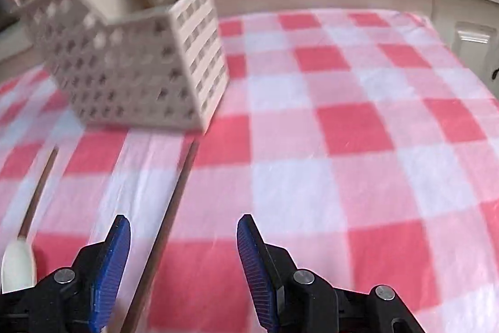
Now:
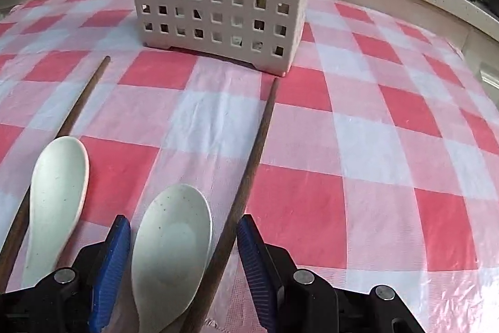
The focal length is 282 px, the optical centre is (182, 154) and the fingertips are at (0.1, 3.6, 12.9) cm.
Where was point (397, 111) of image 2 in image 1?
[336, 135]
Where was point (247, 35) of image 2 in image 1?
[156, 105]
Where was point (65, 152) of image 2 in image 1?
[19, 252]
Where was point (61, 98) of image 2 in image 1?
[22, 196]
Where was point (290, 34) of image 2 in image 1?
[191, 94]
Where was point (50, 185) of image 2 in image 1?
[12, 279]
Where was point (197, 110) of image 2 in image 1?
[120, 193]
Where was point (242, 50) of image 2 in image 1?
[157, 120]
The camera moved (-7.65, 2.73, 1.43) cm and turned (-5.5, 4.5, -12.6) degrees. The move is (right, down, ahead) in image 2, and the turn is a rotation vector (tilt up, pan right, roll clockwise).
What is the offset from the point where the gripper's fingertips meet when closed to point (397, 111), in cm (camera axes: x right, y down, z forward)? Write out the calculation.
Same point in image 1: (336, 135)
Lens distortion: too large to triangulate
Depth ≈ 18.3 cm
Right of the camera ≈ 18.0 cm
Down from the camera ≈ -3.6 cm
From the fingertips = (right, down, depth) - fingertips = (18.0, -3.6, 18.3) - (0.1, 3.6, 12.9) = (17.9, -7.2, 5.4) cm
Is that point where the fingertips would close? no
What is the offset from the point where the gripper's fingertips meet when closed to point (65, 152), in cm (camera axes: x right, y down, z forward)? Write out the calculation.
Same point in image 1: (19, 252)
Lens distortion: too large to triangulate
Depth ≈ 15.0 cm
Right of the camera ≈ -6.6 cm
Down from the camera ≈ -0.1 cm
From the fingertips = (right, down, depth) - fingertips = (-6.6, -0.1, 15.0) - (0.1, 3.6, 12.9) = (-6.7, -3.7, 2.1) cm
Is that point where the fingertips would close? no
